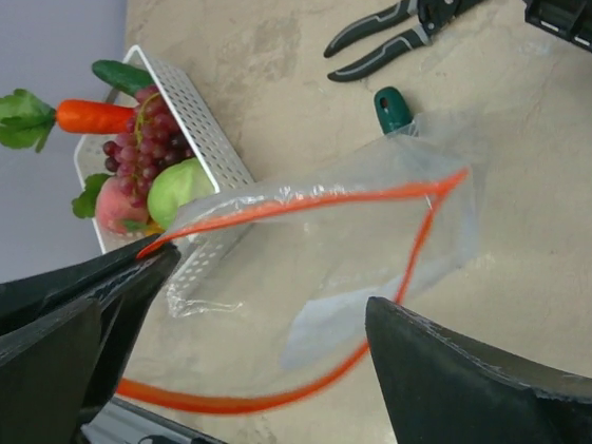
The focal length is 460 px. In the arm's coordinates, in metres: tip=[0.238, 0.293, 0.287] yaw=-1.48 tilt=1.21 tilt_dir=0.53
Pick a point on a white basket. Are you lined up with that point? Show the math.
White basket: at (229, 175)
Going straight down, the gripper lands at: (517, 316)
Error right in the image ~ -0.235 m
Error up in the image ~ 0.151 m
Image right, in the arm's axes = (cos(yaw), sin(yaw)) = (cos(-1.48), sin(-1.48)) = (0.091, -0.996)
Image up, in the arm's axes = (-sin(yaw), cos(yaw)) = (0.996, 0.091)
Move = error right * image right + error up * image up = -0.235 * (0.091, -0.996) + 0.151 * (0.996, 0.091) = (0.129, 0.248) m
Target = tip + move = (0.238, 0.293) + (0.129, 0.248) = (0.367, 0.541) m
Length of the move = sqrt(0.129**2 + 0.248**2) = 0.280 m
Lined up (within 0.02 m)? 0.280 >= 0.02, so no
